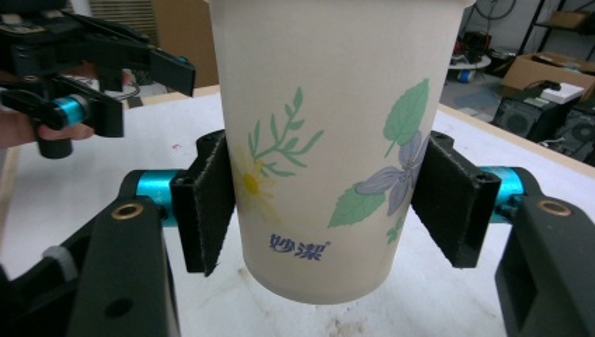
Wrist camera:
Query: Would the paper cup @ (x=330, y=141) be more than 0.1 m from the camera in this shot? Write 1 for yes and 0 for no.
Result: 0
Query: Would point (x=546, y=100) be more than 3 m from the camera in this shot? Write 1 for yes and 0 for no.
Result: 0
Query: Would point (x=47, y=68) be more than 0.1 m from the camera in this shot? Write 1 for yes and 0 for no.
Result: 1
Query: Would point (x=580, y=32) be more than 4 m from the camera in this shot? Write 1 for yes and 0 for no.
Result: 0
